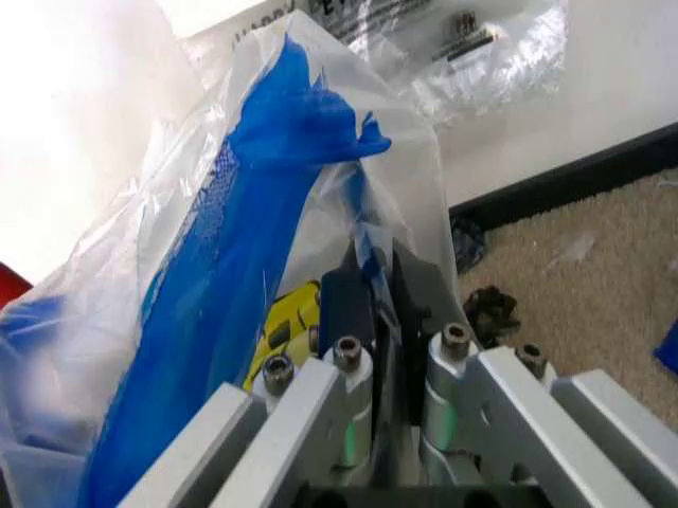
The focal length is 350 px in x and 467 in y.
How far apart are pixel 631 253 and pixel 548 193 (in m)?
0.105

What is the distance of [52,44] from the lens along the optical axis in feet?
1.322

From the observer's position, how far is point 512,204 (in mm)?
473

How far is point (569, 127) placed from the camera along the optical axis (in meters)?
0.407

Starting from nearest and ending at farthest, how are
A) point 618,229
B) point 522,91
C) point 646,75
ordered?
1. point 522,91
2. point 646,75
3. point 618,229

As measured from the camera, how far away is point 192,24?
323 millimetres

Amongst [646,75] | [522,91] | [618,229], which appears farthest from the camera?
[618,229]

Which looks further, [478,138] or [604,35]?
[478,138]

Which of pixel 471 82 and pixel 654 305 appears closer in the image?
pixel 471 82

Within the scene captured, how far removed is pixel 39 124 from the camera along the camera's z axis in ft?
1.538

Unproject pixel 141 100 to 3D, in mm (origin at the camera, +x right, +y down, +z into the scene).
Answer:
(-248, -149, 434)

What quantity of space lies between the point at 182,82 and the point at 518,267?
18.28 inches

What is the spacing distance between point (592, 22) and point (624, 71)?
0.210ft

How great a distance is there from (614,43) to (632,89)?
0.054 m

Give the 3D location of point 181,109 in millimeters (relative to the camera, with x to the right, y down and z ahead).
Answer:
(-198, -141, 438)

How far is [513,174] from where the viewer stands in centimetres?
45.2

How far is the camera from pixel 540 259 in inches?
17.63

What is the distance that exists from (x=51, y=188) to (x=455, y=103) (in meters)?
0.604

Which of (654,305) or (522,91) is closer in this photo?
(522,91)

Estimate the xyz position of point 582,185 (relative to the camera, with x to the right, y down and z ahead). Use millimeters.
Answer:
(320, -69, 444)

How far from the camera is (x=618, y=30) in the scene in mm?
342

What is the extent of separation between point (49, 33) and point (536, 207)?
630 mm

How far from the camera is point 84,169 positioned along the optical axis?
509 mm
